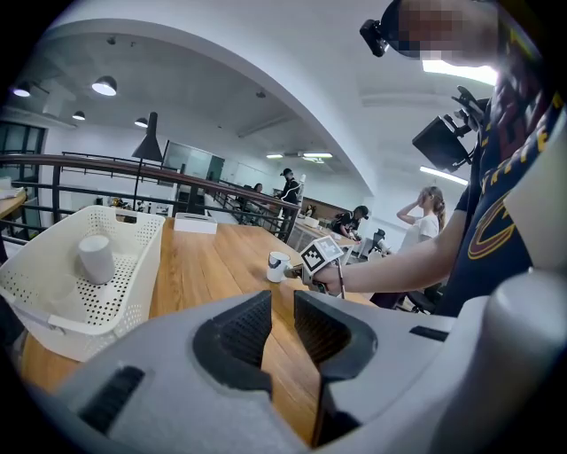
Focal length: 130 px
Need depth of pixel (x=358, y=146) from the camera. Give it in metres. 2.32
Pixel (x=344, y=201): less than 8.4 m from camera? Yes.
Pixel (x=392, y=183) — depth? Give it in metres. 3.53
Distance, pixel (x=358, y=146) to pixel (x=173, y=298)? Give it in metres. 3.31
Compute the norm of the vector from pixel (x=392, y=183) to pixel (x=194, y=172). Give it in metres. 7.80
